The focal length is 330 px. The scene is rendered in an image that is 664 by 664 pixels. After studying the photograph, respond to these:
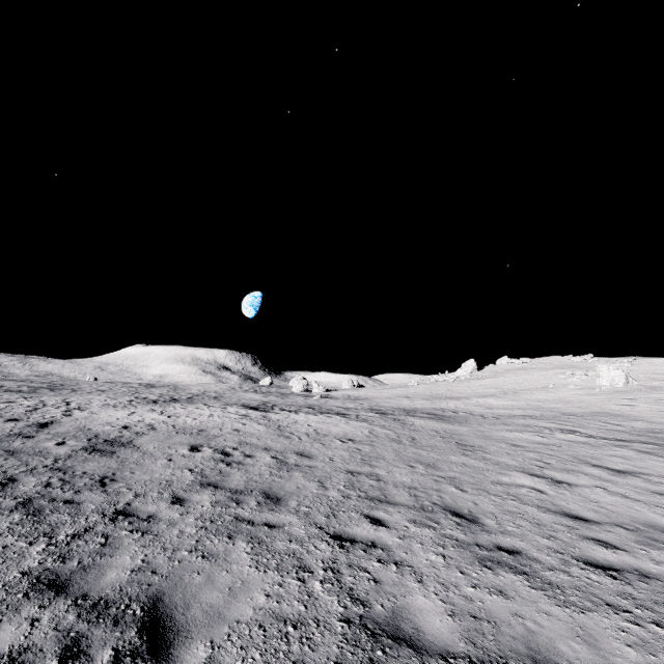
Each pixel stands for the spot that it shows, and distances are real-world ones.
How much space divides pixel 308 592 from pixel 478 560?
2.84 m

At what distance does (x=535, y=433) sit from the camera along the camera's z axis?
17.5 metres

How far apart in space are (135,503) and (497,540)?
23.0ft

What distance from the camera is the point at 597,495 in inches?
341

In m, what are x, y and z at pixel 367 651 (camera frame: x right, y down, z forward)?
(0.36, 3.25, 3.38)

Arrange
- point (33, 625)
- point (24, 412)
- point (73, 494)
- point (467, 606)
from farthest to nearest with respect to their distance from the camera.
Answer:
point (24, 412)
point (73, 494)
point (467, 606)
point (33, 625)

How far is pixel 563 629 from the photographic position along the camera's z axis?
387 centimetres

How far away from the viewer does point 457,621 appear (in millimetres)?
3883

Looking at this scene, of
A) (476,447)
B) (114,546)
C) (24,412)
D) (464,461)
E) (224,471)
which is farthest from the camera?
(24,412)

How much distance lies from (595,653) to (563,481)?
24.2ft

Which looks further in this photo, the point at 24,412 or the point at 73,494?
the point at 24,412

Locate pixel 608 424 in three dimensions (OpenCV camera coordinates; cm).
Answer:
(1660, 558, 1994)

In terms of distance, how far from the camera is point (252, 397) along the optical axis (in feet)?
134

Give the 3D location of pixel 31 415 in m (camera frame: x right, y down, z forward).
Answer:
(-15.55, 4.32, 17.19)

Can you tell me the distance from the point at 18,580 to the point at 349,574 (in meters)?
4.18

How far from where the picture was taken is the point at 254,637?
3.45 meters

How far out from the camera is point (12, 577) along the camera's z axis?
4156mm

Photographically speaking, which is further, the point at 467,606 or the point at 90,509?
the point at 90,509

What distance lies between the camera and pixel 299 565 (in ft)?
15.9

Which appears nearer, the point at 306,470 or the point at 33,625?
the point at 33,625

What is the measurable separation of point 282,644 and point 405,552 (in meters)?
2.67

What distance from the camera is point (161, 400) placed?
2945 centimetres

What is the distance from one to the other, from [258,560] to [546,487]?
27.1 ft
